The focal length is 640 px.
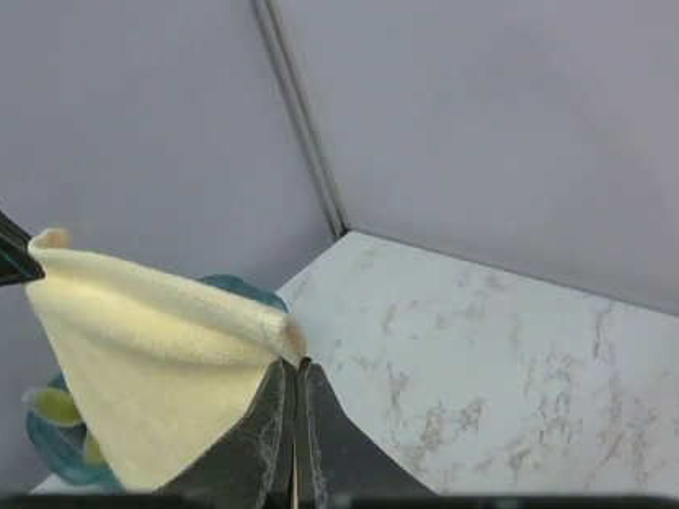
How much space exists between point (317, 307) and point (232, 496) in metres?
0.92

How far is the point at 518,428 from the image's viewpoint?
703mm

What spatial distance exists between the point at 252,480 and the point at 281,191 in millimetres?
1044

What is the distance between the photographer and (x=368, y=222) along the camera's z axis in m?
1.15

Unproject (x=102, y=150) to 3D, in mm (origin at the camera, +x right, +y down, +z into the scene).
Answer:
(-332, -144, 880)

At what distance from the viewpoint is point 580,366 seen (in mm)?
749

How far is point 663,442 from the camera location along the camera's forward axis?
638mm

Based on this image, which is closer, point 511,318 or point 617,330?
point 617,330

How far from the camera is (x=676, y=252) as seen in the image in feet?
2.44

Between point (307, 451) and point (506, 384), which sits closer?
point (307, 451)

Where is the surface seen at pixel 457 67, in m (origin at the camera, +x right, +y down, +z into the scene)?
(0.146, -0.232, 0.815)

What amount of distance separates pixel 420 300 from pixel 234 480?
34.09 inches

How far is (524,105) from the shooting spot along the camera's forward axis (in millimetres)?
776

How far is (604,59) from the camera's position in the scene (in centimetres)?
67.7

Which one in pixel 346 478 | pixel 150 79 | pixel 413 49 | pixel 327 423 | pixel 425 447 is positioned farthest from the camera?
pixel 150 79

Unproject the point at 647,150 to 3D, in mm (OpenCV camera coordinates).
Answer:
(327, -110, 700)

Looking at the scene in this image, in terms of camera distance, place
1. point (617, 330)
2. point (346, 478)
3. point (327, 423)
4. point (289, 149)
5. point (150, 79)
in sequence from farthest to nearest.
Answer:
1. point (289, 149)
2. point (150, 79)
3. point (617, 330)
4. point (327, 423)
5. point (346, 478)

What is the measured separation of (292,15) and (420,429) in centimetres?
63.0

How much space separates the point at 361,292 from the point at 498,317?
224 millimetres

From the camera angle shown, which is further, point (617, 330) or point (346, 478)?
point (617, 330)

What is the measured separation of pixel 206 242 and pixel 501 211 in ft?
1.51

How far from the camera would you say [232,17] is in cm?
97.2

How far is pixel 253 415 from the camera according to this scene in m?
0.11
